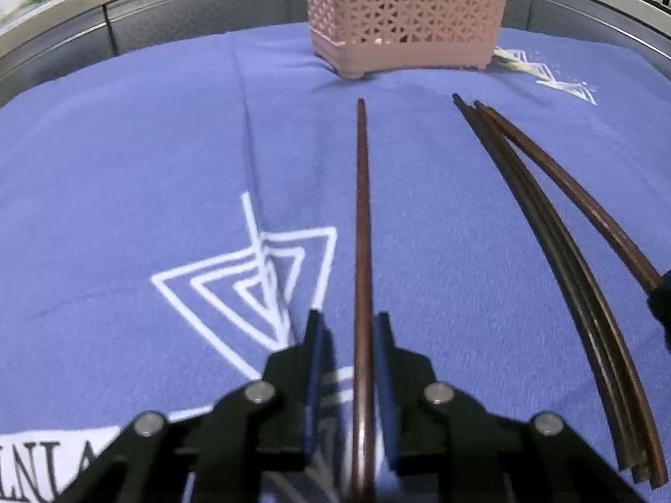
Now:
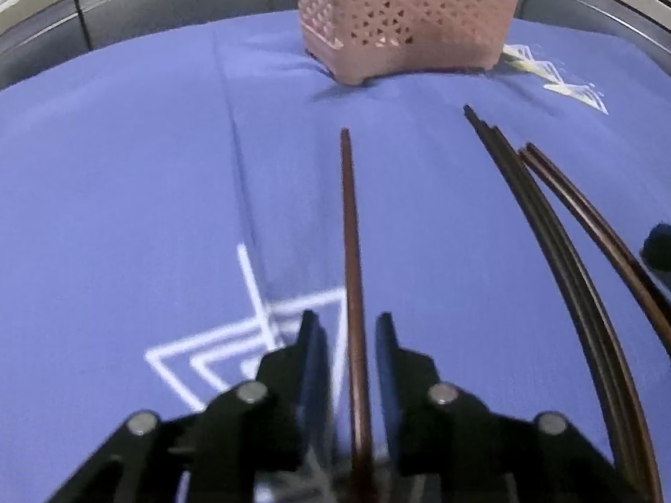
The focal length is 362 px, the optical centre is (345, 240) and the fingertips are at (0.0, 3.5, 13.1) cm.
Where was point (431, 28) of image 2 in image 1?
[423, 28]
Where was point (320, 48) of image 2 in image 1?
[325, 48]
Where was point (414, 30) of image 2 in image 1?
[408, 30]
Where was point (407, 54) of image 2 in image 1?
[403, 52]
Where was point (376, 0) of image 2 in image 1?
[372, 3]
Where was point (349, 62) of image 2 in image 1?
[350, 59]
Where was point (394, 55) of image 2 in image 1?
[391, 52]
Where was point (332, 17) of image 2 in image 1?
[335, 19]
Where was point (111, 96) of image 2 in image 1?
[139, 89]
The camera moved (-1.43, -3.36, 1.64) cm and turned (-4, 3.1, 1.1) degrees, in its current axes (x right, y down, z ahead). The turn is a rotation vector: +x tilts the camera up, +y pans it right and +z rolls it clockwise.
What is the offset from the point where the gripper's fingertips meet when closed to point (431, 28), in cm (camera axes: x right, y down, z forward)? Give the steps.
In image 1: (423, 28)
Lens distortion: too large to triangulate
Estimated depth ≈ 21.4 cm
Right of the camera ≈ 5.9 cm
Down from the camera ≈ -14.7 cm
Offset = (right, down, depth) − fingertips = (5.9, -14.7, 21.4) − (0.0, 3.5, 13.1) = (5.9, -18.2, 8.3) cm
Is that point where the fingertips would close? no
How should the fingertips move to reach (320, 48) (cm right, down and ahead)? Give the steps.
In image 1: (325, 48)
Lens distortion: too large to triangulate
Estimated depth ≈ 23.1 cm
Right of the camera ≈ -1.8 cm
Down from the camera ≈ -13.7 cm
Offset = (right, down, depth) − fingertips = (-1.8, -13.7, 23.1) − (0.0, 3.5, 13.1) = (-1.8, -17.2, 10.0) cm
Is that point where the fingertips would close? no
